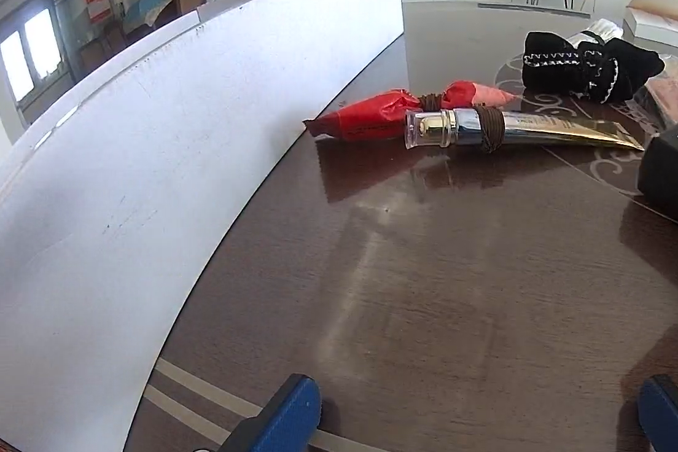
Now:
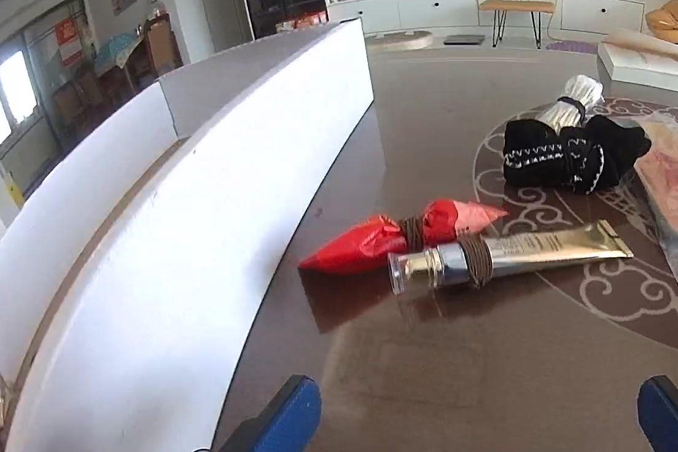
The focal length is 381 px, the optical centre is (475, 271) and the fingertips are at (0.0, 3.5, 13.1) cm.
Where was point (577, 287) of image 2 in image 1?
[587, 164]
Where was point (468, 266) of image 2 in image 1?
[482, 127]
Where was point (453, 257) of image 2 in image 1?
[468, 118]
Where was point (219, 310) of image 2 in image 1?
[232, 155]
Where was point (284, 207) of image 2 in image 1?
[308, 90]
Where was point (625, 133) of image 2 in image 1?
[640, 53]
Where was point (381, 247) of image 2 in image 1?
[399, 113]
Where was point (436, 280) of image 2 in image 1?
[449, 139]
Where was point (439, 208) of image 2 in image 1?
[458, 86]
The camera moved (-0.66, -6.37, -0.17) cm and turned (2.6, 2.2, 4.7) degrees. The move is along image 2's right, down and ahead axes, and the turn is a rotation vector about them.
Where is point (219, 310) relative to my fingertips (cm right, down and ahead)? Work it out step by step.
In image 1: (232, 155)
Lens distortion: too large to triangulate
Depth ≈ 16.2 cm
Right of the camera ≈ -13.1 cm
Down from the camera ≈ 2.0 cm
Offset = (right, down, depth) - fingertips = (-13.1, 2.0, 16.2) - (0.0, 3.5, 13.1) = (-13.1, -1.5, 3.1) cm
Would closing now pinch that exact spot? no
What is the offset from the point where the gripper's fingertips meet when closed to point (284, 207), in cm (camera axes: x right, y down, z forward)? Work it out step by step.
In image 1: (308, 90)
Lens distortion: too large to triangulate
Depth ≈ 22.8 cm
Right of the camera ≈ -12.7 cm
Down from the camera ≈ -4.2 cm
Offset = (right, down, depth) - fingertips = (-12.7, -4.2, 22.8) - (0.0, 3.5, 13.1) = (-12.7, -7.7, 9.7) cm
Would closing now pinch that exact spot? no
